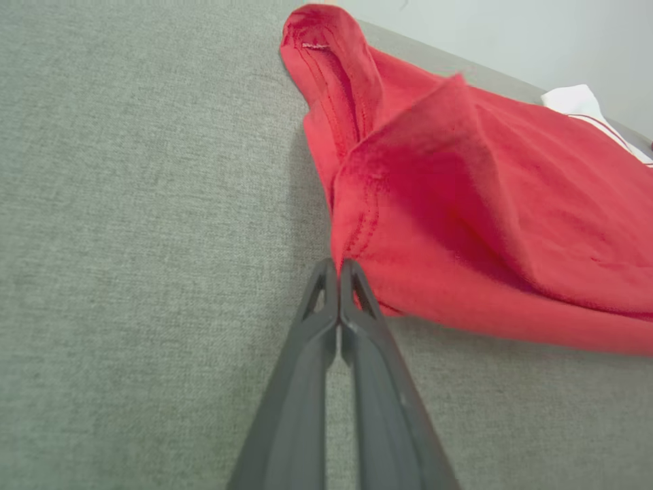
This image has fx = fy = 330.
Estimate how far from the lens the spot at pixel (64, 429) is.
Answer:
The spot at pixel (64, 429) has a depth from the camera of 8.7 cm.
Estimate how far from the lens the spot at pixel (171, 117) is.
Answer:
The spot at pixel (171, 117) has a depth from the camera of 15.7 cm.
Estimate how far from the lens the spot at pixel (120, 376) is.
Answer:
The spot at pixel (120, 376) has a depth from the camera of 9.7 cm.
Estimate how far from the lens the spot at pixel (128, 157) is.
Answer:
The spot at pixel (128, 157) has a depth from the camera of 13.9 cm.
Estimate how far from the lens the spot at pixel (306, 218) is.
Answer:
The spot at pixel (306, 218) has a depth from the camera of 14.9 cm.
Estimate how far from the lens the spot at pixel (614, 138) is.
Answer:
The spot at pixel (614, 138) has a depth from the camera of 31.9 cm.
